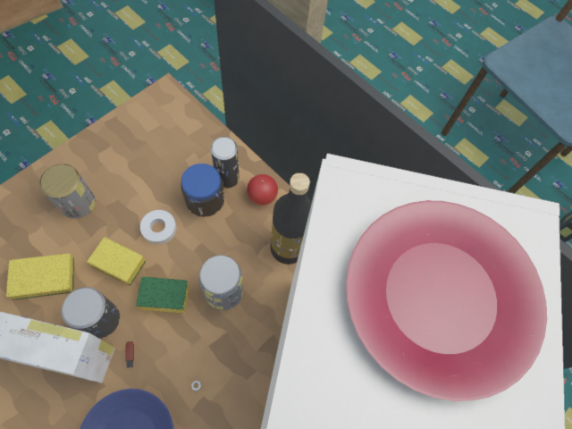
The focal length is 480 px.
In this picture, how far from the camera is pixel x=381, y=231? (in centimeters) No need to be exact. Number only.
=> 48
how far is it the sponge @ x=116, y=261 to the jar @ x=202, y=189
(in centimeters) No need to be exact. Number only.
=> 22
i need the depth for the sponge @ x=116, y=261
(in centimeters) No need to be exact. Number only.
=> 96
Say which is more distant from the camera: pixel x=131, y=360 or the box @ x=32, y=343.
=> pixel x=131, y=360
